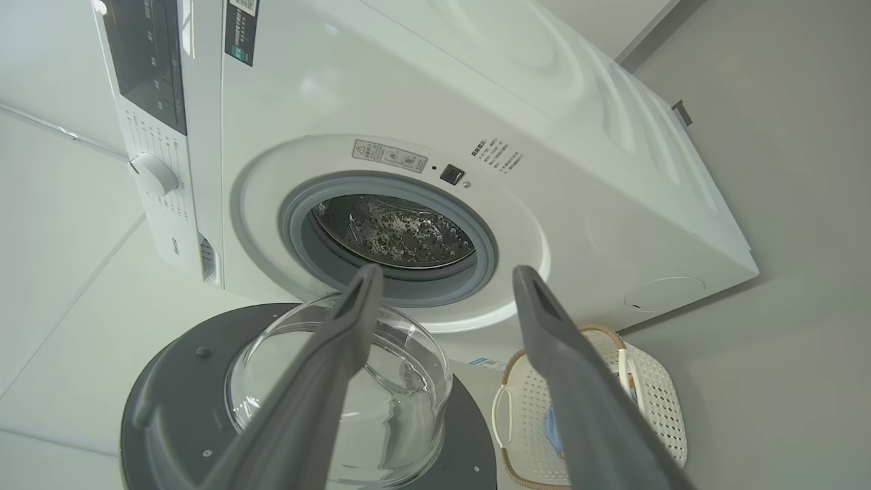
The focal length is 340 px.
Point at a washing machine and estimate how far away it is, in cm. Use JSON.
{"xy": [418, 137], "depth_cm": 32.6}
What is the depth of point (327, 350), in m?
0.077
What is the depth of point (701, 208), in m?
0.418
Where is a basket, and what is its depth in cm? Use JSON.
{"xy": [533, 463], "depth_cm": 60.7}
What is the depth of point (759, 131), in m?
0.530
